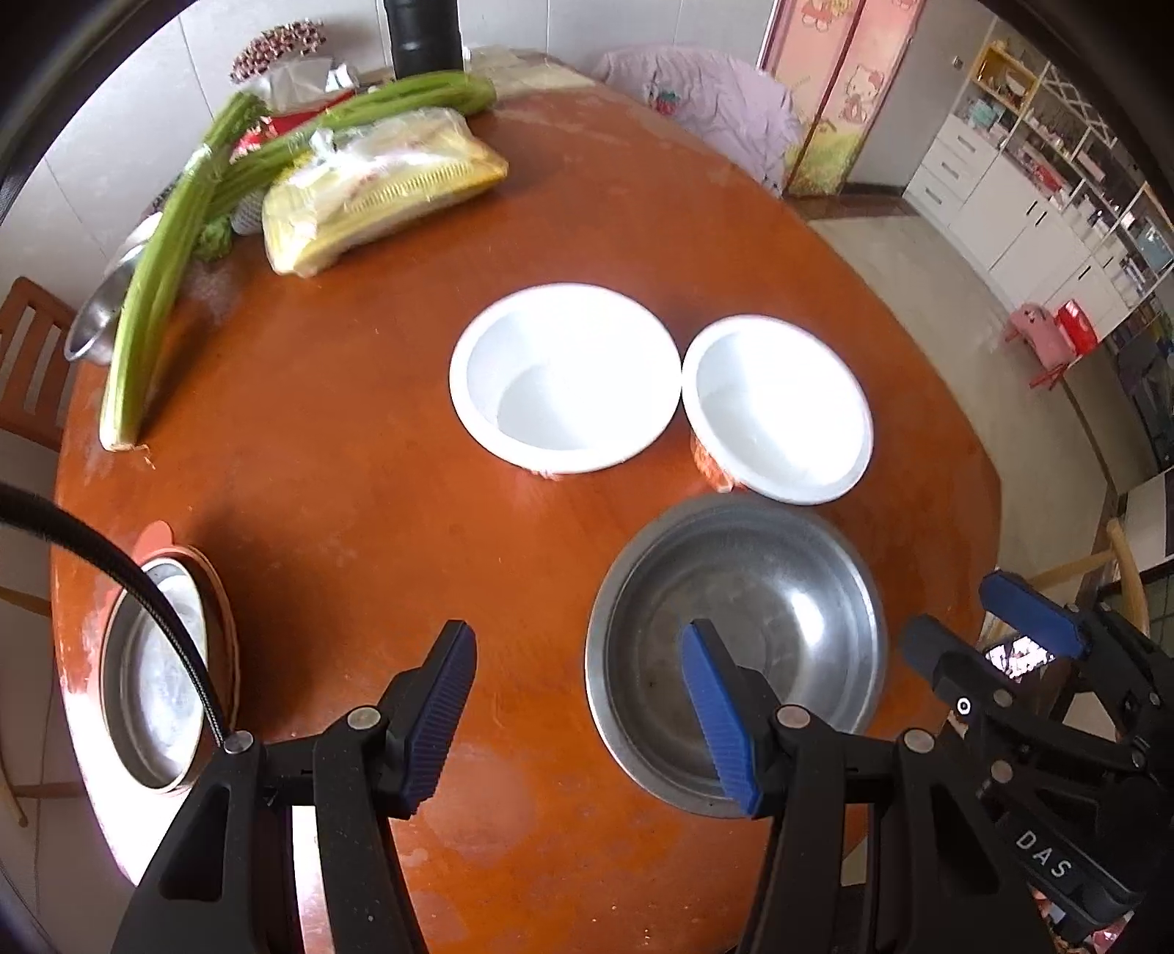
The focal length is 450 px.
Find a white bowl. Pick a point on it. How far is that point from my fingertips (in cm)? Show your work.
Where the fingertips would meet: at (582, 630), depth ≈ 13.1 cm
White bowl: at (564, 379), depth ≈ 25.3 cm
Ahead = object depth - fingertip depth = 25.3 - 13.1 = 12.2 cm
Right of the fingertips ≈ -1.0 cm
Down from the fingertips ≈ -11.2 cm
Distance = sqrt(ahead^2 + right^2 + down^2) = sqrt(12.2^2 + (-1.0)^2 + (-11.2)^2) = 16.6 cm
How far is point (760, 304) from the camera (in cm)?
29.6
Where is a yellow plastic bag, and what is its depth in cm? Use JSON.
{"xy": [368, 180], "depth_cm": 26.0}
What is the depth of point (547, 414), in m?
0.25
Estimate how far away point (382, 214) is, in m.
0.27
